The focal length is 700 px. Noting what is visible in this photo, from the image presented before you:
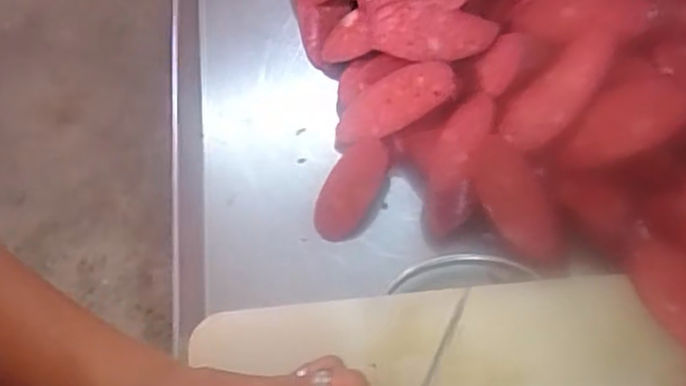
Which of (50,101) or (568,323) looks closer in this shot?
(568,323)

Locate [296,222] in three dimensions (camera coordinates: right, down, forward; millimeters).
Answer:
(-29, 18, 433)

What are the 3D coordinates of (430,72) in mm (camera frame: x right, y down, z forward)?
(55, -76, 439)

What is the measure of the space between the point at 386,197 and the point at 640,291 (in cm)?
15.6

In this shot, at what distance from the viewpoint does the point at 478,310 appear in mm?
375

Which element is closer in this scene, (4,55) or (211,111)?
(211,111)

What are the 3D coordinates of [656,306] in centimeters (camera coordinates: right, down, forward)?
(16.8, 6.1, 37.1)

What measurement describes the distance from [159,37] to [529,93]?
1301 mm

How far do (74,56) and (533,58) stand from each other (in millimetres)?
1410

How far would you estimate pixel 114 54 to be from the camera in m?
1.575

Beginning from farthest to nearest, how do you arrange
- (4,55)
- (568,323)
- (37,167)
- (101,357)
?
(4,55)
(37,167)
(568,323)
(101,357)

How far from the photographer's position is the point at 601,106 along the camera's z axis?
1.276 feet

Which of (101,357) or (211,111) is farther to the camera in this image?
(211,111)

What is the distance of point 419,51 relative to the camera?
442 millimetres

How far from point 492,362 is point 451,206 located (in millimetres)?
98

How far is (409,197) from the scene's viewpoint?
17.12 inches

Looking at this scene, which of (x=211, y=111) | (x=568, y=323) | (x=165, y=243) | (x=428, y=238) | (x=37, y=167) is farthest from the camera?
(x=37, y=167)

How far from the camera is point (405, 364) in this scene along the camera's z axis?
35.7cm

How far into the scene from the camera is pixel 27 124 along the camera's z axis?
59.69 inches

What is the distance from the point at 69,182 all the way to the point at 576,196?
122.7 cm

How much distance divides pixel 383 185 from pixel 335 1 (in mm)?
150

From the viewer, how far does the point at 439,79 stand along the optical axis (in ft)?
1.431

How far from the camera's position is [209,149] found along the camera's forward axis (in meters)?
0.465
